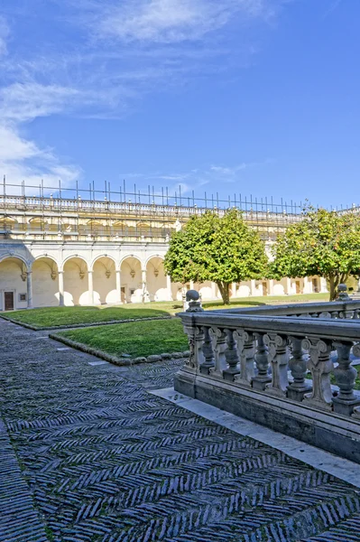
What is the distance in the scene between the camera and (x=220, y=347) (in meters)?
5.25

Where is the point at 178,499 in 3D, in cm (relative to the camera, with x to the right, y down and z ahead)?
(-1, 170, 300)

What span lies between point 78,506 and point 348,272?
890 inches

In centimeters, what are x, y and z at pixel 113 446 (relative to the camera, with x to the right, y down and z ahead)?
(-68, 179, 412)

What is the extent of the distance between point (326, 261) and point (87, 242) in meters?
30.9

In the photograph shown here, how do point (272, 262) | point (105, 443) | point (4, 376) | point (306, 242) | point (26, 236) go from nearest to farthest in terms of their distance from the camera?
point (105, 443), point (4, 376), point (306, 242), point (272, 262), point (26, 236)

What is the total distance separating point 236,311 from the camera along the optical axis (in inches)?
241

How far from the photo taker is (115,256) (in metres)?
48.4

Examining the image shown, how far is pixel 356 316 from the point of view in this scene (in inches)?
294

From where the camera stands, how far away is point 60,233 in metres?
46.1

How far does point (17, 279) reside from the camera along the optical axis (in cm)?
4562

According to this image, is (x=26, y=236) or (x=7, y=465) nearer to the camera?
(x=7, y=465)

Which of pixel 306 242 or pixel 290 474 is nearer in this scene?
pixel 290 474

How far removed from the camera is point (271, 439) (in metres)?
3.99

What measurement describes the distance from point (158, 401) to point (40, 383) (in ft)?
9.04

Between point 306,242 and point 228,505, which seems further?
point 306,242

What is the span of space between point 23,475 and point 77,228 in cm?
4944

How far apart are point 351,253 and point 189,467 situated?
20290mm

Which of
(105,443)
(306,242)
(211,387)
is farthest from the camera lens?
(306,242)

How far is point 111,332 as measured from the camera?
1381cm

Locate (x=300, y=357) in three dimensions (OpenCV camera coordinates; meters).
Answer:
(1.20, 0.86, 4.00)

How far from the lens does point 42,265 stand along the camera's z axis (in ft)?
156

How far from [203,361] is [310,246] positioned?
18408 mm
